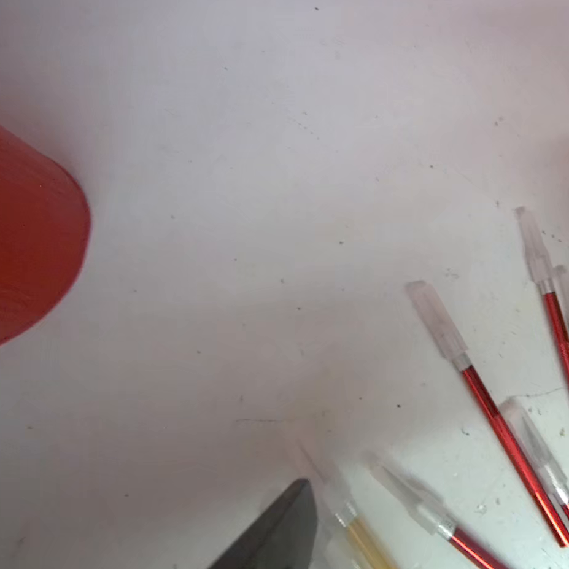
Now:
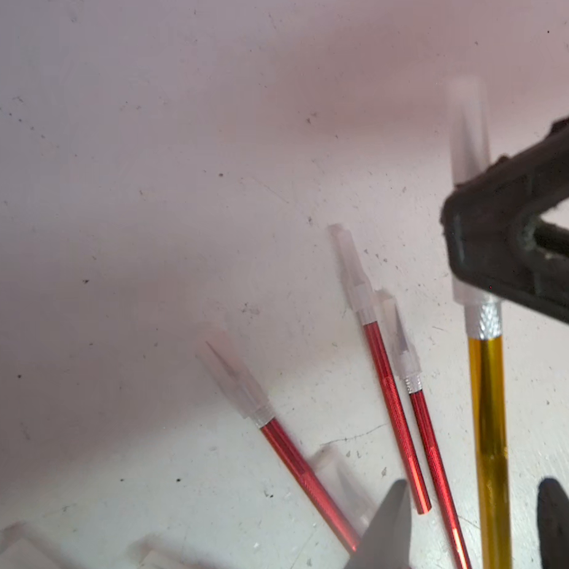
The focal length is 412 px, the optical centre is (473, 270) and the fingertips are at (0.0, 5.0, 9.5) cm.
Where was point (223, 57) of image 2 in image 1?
[433, 77]
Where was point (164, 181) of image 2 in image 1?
[392, 170]
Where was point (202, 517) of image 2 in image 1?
[415, 441]
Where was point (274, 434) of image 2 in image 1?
[471, 378]
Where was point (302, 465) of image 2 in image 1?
[493, 409]
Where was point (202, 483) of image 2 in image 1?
[415, 412]
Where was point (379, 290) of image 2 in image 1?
[556, 265]
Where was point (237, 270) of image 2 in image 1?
[442, 241]
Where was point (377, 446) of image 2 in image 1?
[556, 407]
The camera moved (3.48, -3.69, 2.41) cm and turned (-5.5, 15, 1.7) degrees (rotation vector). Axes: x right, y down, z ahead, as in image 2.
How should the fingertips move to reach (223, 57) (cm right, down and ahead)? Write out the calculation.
In image 1: (433, 77)
Lens distortion: small
Without the rotation = (433, 77) rotated by (5.5, -15, -1.7) degrees = (306, 14)
Disparity in x = 306 - 223 = 83 px
Pixels from centre = 306 - 473 = -167 px
Depth = (focal length * move right - pixels from centre * move ahead) / disparity = (412 * 3.48 - (-167) * 2.41) / 83 = (1433.76 - (-402.47)) / 83 = 1836.23 / 83 = 22.1 cm
Right of the camera: about -13.5 cm
Down from the camera: about -10.7 cm
Offset = (right, down, depth) - fingertips = (-13.5, -10.7, 22.1) - (0.0, 5.0, 9.5) = (-13.5, -15.7, 12.6) cm
Between the fingers? no
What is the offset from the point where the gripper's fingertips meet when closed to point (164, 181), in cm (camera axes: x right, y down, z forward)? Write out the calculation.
In image 1: (392, 170)
Lens distortion: small
Without the rotation = (392, 170) rotated by (5.5, -15, -1.7) degrees = (262, 119)
Disparity in x = 262 - 164 = 98 px
Pixels from centre = 262 - 473 = -211 px
Depth = (focal length * move right - pixels from centre * move ahead) / disparity = (412 * 3.48 - (-211) * 2.41) / 98 = (1433.76 - (-508.51)) / 98 = 1942.27 / 98 = 19.8 cm
Right of the camera: about -14.9 cm
Down from the camera: about -4.0 cm
Offset = (right, down, depth) - fingertips = (-14.9, -4.0, 19.8) - (0.0, 5.0, 9.5) = (-14.9, -9.0, 10.3) cm
Between the fingers? no
